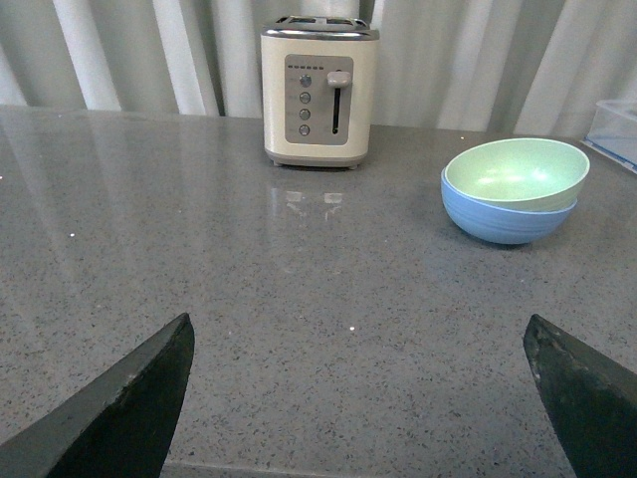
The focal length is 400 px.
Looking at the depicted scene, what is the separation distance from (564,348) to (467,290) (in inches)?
11.01

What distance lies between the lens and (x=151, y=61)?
748mm

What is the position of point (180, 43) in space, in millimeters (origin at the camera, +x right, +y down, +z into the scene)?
(-246, -362, 707)

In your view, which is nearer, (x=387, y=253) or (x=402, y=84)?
(x=387, y=253)

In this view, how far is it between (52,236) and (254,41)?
496 millimetres

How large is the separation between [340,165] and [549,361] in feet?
1.618

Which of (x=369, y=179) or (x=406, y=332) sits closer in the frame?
(x=406, y=332)

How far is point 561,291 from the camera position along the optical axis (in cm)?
35.8

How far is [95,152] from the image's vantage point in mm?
601

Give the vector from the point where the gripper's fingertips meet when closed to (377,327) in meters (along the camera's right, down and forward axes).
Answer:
(0.037, 0.042, 0.207)

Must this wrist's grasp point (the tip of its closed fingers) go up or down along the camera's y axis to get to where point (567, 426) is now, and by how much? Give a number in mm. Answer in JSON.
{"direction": "down", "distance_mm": 18}

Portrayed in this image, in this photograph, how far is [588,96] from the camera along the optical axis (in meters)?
0.737

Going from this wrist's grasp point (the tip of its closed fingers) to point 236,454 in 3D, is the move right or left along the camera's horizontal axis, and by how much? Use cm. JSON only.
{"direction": "left", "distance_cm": 5.4}

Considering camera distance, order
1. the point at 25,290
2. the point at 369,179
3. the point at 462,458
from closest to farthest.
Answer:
1. the point at 462,458
2. the point at 25,290
3. the point at 369,179

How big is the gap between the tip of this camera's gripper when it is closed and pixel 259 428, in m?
0.163

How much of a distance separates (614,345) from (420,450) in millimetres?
193

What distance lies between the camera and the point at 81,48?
2.346 ft

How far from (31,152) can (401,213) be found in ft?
1.822

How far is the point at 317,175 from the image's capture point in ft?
1.829

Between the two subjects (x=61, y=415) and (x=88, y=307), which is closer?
(x=61, y=415)

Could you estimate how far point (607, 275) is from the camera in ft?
1.254

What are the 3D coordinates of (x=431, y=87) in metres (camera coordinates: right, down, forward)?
(0.213, -0.296, 0.742)

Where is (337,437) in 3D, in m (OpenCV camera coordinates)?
(0.012, 0.112, 0.230)

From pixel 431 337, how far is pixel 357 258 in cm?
11.4

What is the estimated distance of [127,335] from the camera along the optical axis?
0.291 metres

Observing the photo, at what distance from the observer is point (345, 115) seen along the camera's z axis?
51.7cm

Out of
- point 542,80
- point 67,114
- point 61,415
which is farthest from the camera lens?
point 67,114
